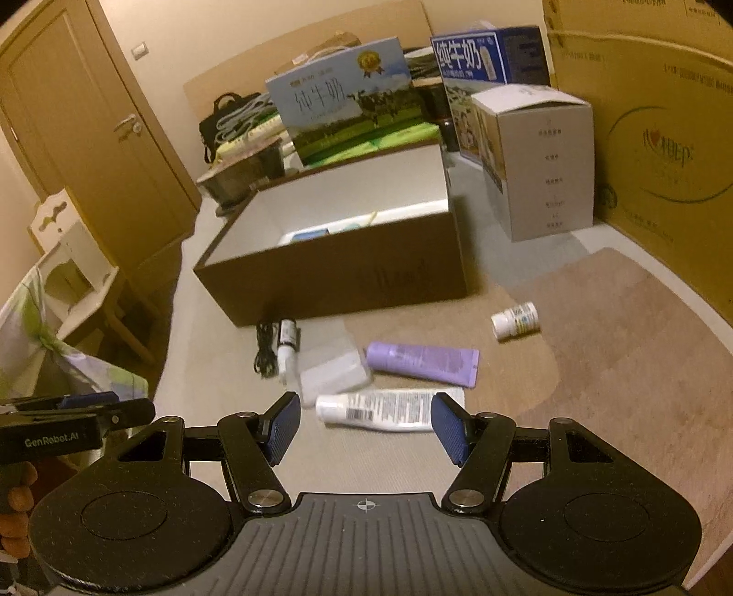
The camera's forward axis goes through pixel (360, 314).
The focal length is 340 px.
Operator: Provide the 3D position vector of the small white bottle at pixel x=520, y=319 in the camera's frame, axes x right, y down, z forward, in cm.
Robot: [15.5, 0.2, 31.6]
